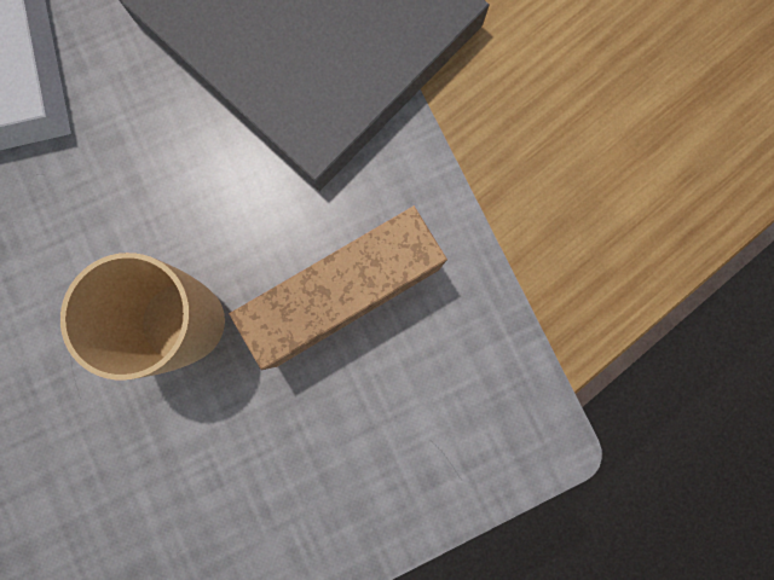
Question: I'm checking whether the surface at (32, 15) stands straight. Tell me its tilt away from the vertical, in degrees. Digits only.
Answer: 1

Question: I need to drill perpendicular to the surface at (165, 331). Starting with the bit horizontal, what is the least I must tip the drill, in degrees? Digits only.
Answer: 90

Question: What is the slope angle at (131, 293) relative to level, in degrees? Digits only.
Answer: 85

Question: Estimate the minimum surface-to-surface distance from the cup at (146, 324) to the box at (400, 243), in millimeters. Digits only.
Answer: 10

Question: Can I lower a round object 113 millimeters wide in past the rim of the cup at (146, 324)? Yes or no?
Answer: no

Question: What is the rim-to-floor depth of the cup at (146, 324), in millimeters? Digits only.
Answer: 65

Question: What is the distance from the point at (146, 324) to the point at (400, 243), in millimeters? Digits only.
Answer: 157

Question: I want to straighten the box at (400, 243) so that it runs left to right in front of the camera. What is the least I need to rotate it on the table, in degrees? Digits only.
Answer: 31

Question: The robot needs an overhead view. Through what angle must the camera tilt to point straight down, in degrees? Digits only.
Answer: 6

